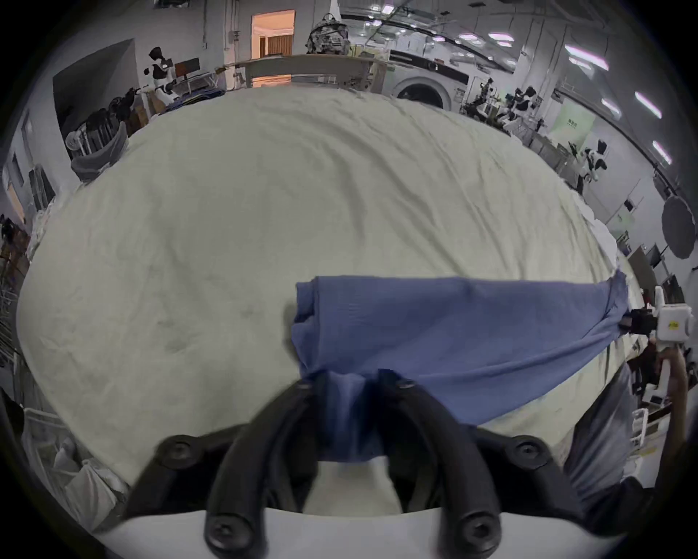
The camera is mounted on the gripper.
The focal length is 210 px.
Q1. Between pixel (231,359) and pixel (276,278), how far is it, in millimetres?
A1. Approximately 69 mm.

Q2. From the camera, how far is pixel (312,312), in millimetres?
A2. Depth: 141 mm.

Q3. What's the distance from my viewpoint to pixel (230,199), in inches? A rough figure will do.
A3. Pixel (230,199) sits about 7 in away.

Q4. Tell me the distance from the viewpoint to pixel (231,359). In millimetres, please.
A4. Estimated at 121 mm.

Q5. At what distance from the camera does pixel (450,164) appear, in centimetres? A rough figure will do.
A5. Roughly 30 cm from the viewpoint.

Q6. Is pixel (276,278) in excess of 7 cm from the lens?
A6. yes

